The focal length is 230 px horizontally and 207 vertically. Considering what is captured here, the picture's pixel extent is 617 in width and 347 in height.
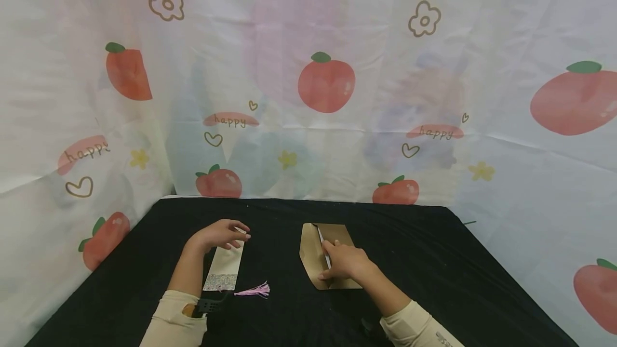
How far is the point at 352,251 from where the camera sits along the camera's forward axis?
0.499m

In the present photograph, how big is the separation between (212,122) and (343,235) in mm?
530

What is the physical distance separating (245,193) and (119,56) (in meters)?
0.547

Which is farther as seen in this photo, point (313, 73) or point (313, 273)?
point (313, 73)

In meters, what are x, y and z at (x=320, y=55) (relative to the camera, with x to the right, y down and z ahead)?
(0.060, -0.334, 0.593)

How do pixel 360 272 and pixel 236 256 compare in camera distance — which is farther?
pixel 236 256

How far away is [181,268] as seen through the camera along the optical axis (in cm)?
42.1

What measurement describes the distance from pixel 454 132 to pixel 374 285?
54.5 centimetres

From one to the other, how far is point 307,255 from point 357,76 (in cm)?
53.3

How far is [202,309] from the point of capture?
1.319 ft

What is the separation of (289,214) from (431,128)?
50.8 centimetres

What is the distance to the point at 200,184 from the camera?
79.2 centimetres

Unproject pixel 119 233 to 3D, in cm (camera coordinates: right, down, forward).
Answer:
(-47.0, 17.5, 61.3)

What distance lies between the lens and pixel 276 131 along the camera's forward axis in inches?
27.45

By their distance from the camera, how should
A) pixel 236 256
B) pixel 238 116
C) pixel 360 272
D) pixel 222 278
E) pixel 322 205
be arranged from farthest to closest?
pixel 322 205 → pixel 238 116 → pixel 236 256 → pixel 222 278 → pixel 360 272

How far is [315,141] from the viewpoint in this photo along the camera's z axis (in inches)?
27.82

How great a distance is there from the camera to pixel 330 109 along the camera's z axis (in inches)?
25.91

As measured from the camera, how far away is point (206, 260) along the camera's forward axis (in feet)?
1.875

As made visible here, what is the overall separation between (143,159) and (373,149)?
71.6 cm

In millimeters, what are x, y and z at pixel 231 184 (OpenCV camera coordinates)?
(-225, 41, 797)

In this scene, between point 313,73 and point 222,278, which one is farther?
point 313,73

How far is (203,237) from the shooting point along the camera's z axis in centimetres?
46.5

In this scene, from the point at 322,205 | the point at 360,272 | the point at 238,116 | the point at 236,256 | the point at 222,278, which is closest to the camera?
the point at 360,272
